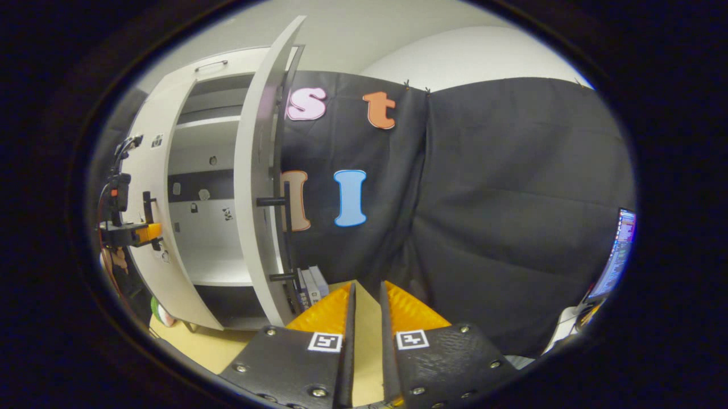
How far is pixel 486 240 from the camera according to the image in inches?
15.31

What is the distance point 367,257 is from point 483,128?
0.566 metres

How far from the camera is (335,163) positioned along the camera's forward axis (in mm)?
481

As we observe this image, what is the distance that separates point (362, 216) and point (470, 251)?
1.093 feet

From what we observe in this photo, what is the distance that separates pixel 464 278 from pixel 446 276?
0.225 ft

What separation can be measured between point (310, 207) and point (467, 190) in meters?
0.433

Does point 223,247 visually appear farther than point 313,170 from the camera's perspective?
No

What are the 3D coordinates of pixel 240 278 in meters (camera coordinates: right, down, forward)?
(-0.199, 0.125, 0.221)

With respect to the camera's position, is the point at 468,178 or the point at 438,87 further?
the point at 438,87

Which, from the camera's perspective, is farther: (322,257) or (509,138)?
(322,257)

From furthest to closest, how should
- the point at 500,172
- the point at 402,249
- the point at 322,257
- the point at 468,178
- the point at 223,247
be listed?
the point at 402,249 → the point at 322,257 → the point at 468,178 → the point at 500,172 → the point at 223,247

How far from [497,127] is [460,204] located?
0.276 meters

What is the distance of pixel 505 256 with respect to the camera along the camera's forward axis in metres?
0.338

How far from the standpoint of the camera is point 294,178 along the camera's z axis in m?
0.445

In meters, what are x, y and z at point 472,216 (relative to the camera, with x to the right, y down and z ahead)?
(0.288, 0.023, 0.429)

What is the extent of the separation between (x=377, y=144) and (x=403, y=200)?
210 mm

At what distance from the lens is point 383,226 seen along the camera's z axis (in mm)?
549

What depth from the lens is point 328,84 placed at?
44.0cm

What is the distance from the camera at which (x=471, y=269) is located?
0.422 meters

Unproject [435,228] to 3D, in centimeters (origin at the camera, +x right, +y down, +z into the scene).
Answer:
(21.8, 6.8, 52.7)

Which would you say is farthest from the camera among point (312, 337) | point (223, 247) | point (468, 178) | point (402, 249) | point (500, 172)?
point (402, 249)

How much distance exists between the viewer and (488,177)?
0.388 metres

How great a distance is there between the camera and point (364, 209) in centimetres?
52.6
